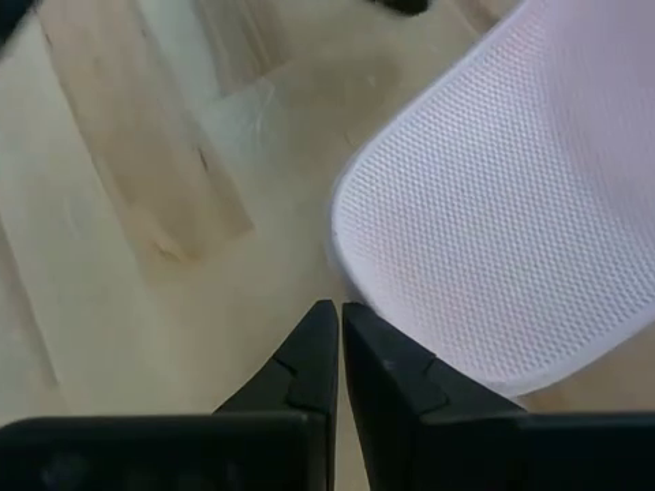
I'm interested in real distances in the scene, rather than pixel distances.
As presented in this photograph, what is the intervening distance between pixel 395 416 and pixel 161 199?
11.8cm

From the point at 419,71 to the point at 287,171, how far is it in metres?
0.06

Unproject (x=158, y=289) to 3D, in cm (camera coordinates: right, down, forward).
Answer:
(-5.8, 1.5, 14.9)

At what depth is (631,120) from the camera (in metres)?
0.11

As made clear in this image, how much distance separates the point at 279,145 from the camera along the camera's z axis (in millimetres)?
153

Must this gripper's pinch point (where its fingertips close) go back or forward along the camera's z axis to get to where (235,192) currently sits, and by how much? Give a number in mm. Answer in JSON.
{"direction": "forward", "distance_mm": 42}

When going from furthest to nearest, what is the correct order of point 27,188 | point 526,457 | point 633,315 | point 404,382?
point 27,188 > point 633,315 > point 404,382 > point 526,457

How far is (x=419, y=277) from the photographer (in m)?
0.11

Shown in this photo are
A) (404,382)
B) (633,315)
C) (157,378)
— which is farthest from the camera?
(157,378)

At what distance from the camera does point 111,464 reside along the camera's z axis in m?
0.03

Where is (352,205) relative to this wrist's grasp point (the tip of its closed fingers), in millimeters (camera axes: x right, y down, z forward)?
(0, -28, 3)

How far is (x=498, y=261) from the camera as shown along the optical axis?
106 millimetres

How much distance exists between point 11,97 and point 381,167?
15.9 centimetres

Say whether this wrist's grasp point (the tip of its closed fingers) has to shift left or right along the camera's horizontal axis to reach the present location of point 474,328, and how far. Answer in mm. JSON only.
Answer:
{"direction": "right", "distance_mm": 28}

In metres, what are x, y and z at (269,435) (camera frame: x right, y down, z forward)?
(-0.004, 0.015, 0.034)

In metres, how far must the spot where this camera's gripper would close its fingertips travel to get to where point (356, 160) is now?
0.04

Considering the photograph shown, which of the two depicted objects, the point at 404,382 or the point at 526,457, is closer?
the point at 526,457

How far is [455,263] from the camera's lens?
107mm

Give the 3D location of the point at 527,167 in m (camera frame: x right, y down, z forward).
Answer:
(0.049, -0.019, 0.111)

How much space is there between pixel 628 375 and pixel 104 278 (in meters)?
0.16

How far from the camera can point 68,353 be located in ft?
0.49

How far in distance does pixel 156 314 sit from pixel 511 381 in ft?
0.36

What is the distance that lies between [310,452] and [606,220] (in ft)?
0.33

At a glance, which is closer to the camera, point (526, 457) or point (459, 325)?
point (526, 457)

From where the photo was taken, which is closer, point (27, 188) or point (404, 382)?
point (404, 382)

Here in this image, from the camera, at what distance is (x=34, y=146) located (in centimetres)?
16.7

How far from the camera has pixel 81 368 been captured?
14.8 cm
